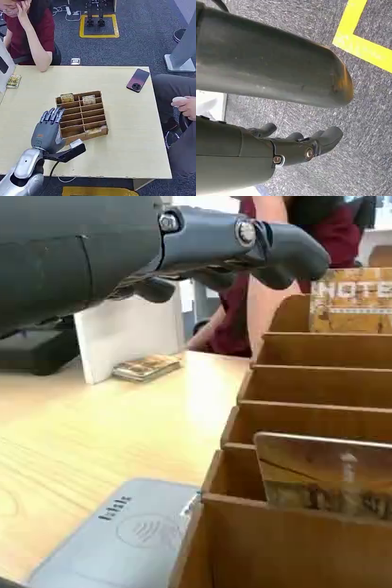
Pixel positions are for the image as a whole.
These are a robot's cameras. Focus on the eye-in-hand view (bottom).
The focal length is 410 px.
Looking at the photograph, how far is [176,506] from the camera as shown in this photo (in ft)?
0.827

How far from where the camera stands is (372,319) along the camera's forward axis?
225 mm

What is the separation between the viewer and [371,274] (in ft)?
0.735

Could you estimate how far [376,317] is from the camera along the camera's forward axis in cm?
22.4
